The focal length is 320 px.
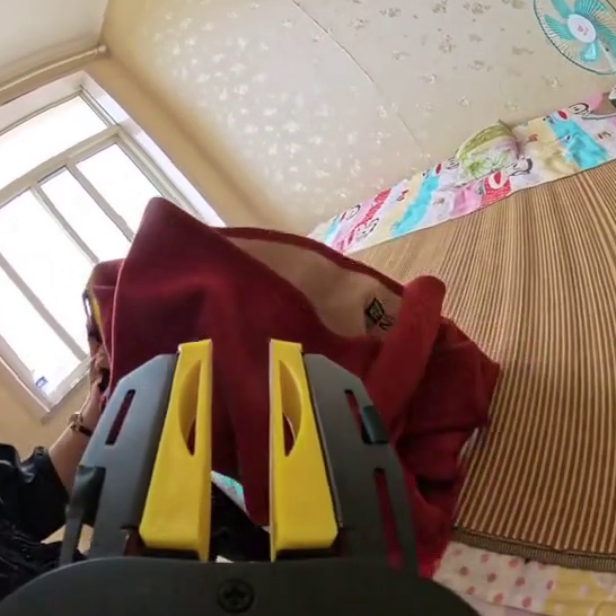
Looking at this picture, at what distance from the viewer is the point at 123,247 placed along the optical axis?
184.4 cm

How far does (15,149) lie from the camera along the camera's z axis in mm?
1475

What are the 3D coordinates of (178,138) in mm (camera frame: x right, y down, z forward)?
(-884, -1299, 2069)

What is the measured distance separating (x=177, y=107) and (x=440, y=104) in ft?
5.70

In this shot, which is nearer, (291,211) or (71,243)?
(71,243)

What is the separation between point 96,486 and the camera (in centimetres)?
5.3

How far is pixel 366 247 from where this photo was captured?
116.7cm

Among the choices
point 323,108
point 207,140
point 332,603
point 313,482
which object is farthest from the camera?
point 207,140

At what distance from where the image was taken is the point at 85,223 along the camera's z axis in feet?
5.64

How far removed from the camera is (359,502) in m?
0.06

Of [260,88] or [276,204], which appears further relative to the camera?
[276,204]

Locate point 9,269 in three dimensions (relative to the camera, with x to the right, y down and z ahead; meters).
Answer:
(-1.745, -0.310, 1.333)

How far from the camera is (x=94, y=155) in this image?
1870 millimetres

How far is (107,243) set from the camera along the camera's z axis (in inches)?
70.44

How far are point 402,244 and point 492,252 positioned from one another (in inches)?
14.68

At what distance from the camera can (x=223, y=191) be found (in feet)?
7.21

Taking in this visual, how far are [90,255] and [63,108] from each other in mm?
1423

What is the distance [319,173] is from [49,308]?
6.012ft

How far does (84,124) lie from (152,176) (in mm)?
773

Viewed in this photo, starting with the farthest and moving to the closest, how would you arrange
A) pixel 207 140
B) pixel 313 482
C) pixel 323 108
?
pixel 207 140 → pixel 323 108 → pixel 313 482

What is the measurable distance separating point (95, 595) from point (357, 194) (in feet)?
6.47

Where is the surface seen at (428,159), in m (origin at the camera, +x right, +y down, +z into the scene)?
(0.627, -0.742, 1.500)

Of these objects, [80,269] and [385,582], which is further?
[80,269]
